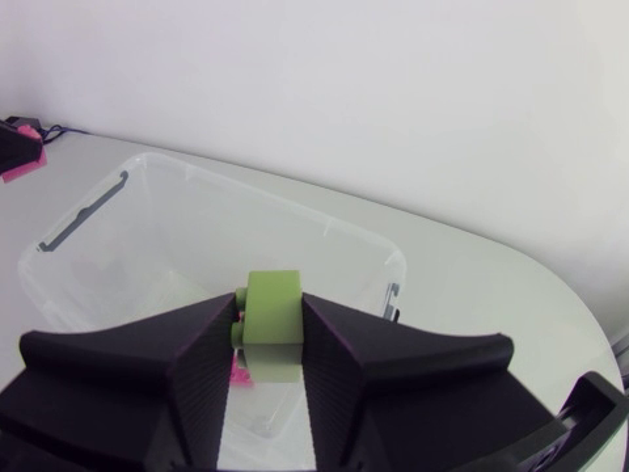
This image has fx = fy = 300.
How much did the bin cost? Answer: The photo can't tell me that.
Compared to pixel (x=258, y=277), how much farther from the lens is pixel (x=340, y=75)? Answer in centimeters. Answer: 30.2
Guess how far pixel (x=295, y=79) is from the lens. Answer in centimeters. Answer: 42.3
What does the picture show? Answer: A dark gripper holds a green toy brick above a clear plastic bin on a white table, with some pink pieces also in view.
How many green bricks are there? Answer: There is one green brick.
Which is further into the scene, pixel (x=133, y=286) or the green brick located at (x=273, y=306)? Answer: pixel (x=133, y=286)
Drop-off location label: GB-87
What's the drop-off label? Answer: It's GB-87.
